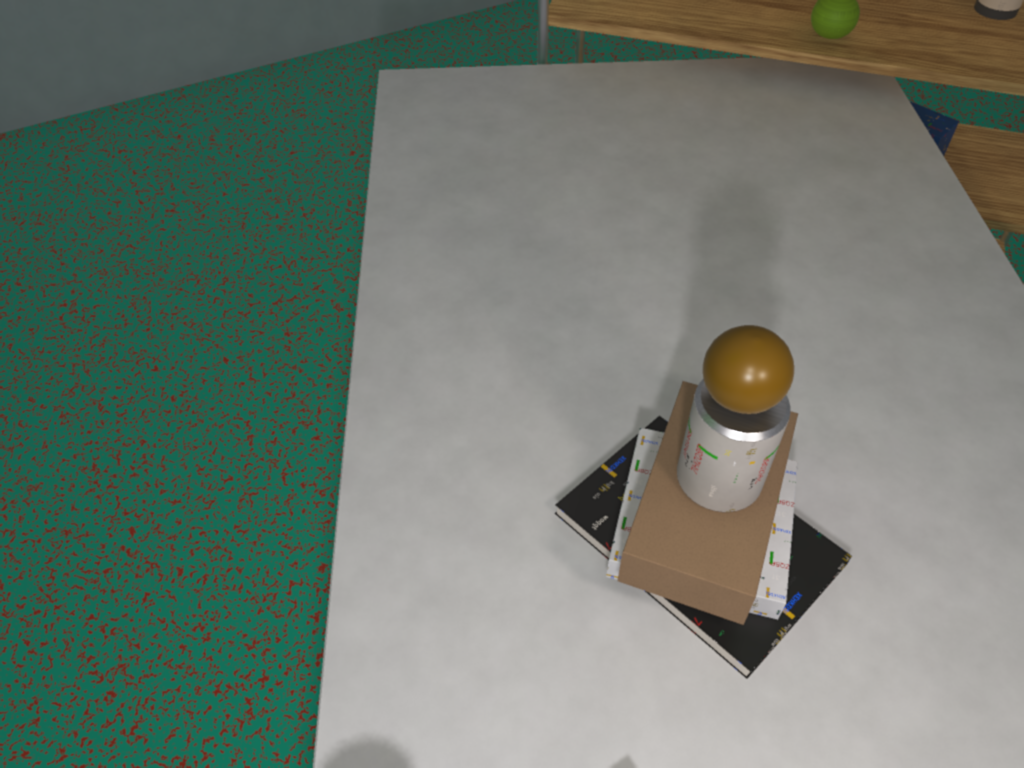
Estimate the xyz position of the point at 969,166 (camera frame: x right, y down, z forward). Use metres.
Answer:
(0.801, -0.381, 1.510)

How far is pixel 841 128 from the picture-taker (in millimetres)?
1273

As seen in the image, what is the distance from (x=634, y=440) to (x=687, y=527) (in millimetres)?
176

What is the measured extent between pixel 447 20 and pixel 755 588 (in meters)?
2.585

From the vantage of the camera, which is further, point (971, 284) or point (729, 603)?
point (971, 284)

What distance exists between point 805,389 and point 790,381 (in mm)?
344

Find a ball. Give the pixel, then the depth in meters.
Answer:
[748,369], 0.616 meters

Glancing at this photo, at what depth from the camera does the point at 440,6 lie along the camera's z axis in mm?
2818

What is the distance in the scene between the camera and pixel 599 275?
1.073 metres

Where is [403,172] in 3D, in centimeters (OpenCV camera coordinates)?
(-15.2, -29.7, 121.2)

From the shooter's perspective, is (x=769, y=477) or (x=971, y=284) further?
(x=971, y=284)

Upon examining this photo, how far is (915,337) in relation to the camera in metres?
1.002

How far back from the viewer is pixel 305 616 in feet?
4.923

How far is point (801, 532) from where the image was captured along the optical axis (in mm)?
818

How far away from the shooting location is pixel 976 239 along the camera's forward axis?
1.112 m

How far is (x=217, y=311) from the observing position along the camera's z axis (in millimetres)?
1984

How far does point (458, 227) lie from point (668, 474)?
515mm

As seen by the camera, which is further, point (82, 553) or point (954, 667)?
point (82, 553)
